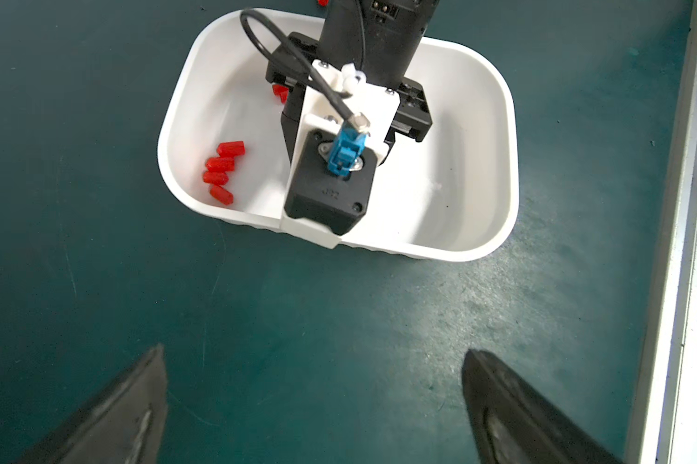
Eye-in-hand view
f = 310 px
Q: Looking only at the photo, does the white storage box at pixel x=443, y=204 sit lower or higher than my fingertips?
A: Higher
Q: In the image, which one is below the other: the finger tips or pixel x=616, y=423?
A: Pixel x=616, y=423
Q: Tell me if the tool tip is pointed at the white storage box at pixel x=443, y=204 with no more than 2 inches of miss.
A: Nope
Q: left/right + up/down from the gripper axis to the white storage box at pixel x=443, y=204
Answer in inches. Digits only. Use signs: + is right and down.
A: (4.2, 1.7)
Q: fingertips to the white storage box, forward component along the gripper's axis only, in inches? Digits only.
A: 6.9
